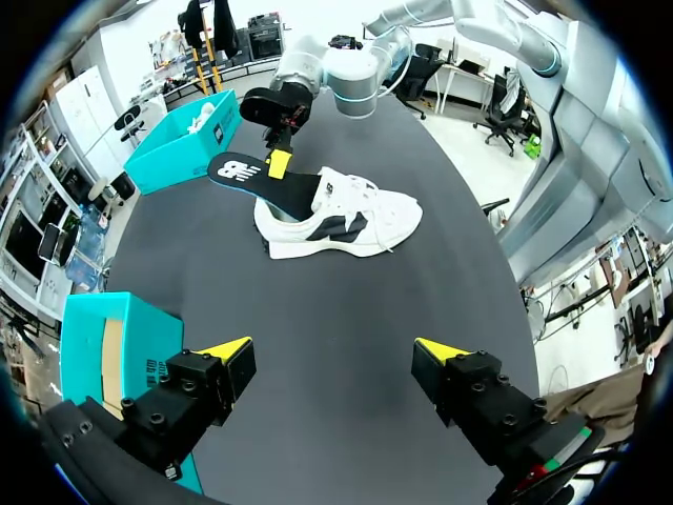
how far away is pixel (474, 285) from the camera in this shot
(in cm) A rough figure will do. -> about 35 cm
i need the depth for pixel (190, 206)
(in cm) A rough figure will do. -> about 45 cm
Assess if pixel (278, 426) is at a larger distance from the camera than pixel (495, 297). -> no
Give me the depth of pixel (347, 184). (in cm) A rough figure will do. -> about 31 cm
Distance of pixel (333, 345) from the lens? (in cm) A rough figure will do. -> about 31 cm
Give me the depth of pixel (407, 429). (in cm) A rough figure will do. -> about 24 cm
Kindly provide the distance between pixel (190, 206) and pixel (347, 184). (in cm) A rough figure will do. -> about 40 cm
